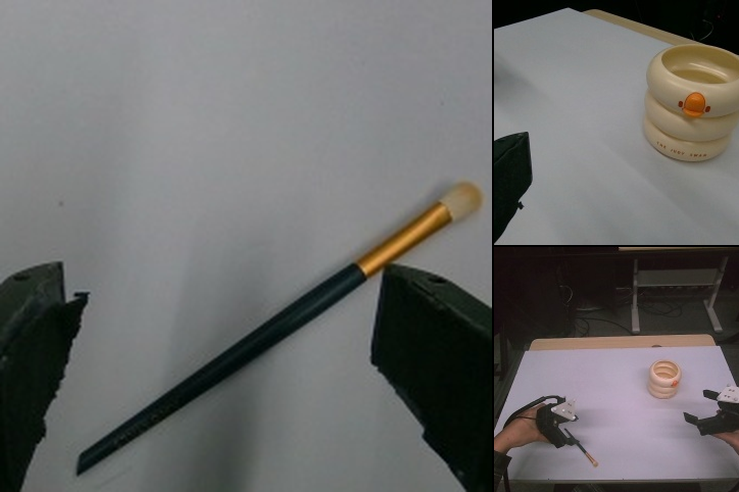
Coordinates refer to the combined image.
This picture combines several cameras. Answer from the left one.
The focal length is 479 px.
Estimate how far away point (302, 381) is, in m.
0.15
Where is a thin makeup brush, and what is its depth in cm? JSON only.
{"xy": [284, 323], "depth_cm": 15.5}
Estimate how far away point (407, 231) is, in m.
0.16
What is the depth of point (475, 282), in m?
0.16
